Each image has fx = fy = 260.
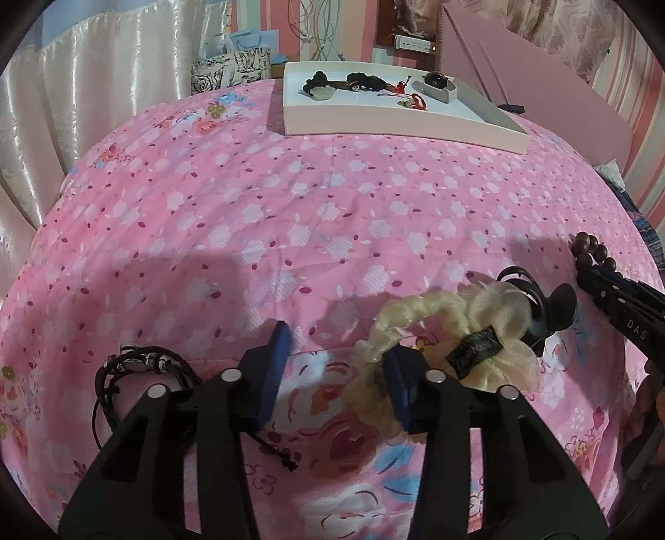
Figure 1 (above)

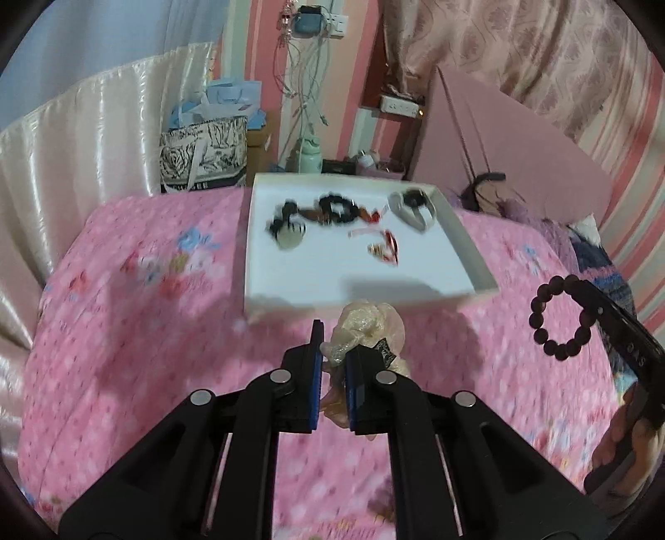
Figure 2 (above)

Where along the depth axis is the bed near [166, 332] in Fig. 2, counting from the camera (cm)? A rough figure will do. 22
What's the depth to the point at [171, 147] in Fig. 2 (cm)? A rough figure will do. 47
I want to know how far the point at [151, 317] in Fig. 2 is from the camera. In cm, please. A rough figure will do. 23
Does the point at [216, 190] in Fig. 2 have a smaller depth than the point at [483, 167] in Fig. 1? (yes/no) No
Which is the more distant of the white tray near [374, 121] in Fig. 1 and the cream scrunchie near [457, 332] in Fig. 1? white tray
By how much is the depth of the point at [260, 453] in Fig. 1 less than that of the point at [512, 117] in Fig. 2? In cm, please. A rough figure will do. 70
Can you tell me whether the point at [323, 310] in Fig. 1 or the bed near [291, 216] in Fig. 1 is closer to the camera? point at [323, 310] in Fig. 1
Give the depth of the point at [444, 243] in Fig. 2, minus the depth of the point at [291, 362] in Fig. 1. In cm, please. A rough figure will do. 28
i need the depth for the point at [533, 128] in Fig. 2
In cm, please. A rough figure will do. 82
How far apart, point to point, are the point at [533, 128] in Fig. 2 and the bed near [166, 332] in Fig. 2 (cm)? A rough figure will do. 148
